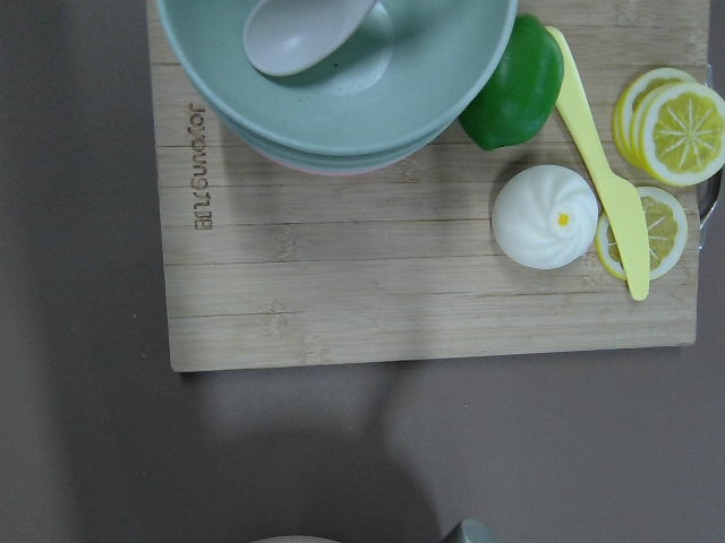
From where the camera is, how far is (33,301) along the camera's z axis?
0.315m

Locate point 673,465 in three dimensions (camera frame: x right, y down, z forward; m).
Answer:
(0.217, 0.137, 0.365)

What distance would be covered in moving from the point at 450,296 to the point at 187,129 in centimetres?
18.2

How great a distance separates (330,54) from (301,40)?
0.018 metres

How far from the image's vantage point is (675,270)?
0.335 m

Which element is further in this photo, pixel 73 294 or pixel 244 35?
pixel 73 294

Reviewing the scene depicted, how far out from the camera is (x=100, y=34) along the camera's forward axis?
30.1 cm

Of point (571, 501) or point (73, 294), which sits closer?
point (73, 294)

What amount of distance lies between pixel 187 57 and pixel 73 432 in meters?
0.254

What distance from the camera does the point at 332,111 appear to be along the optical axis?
24.2 centimetres

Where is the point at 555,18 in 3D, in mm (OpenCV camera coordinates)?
(114, -150, 311)

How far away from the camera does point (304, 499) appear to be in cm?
34.5

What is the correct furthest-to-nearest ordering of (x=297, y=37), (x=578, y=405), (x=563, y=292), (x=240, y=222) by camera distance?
(x=578, y=405) > (x=563, y=292) > (x=240, y=222) > (x=297, y=37)

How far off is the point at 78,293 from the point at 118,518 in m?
0.148

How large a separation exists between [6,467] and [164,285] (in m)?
0.158

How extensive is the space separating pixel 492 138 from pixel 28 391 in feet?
1.030

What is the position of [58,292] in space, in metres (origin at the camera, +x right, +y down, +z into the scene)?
(-0.184, 0.014, 0.316)

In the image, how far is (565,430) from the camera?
14.00 inches

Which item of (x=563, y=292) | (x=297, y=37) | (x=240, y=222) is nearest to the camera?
(x=297, y=37)

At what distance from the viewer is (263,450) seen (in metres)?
0.339

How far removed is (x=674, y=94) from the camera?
1.000ft

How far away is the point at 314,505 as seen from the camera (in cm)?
34.6

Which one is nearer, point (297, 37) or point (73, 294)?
point (297, 37)
